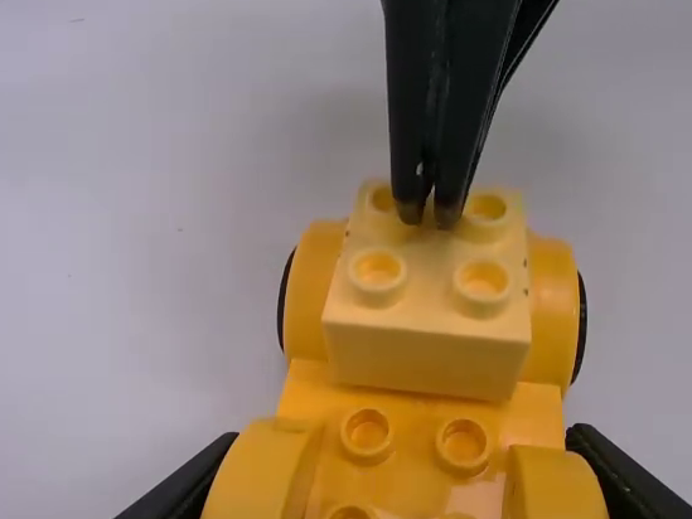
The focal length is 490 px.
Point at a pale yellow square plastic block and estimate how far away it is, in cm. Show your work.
Pixel: (429, 311)
Endpoints: (331, 283), (527, 297)
Span in pixels = sqrt((527 - 331)**2 + (297 - 283)**2) = 196 px
Physical span ~ 3.2 cm
Distance = focal length * physical span / span in pixels = 490 * 3.2 / 196 = 8.0 cm
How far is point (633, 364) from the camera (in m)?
0.117
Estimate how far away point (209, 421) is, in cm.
10.8
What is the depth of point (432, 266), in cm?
8.3
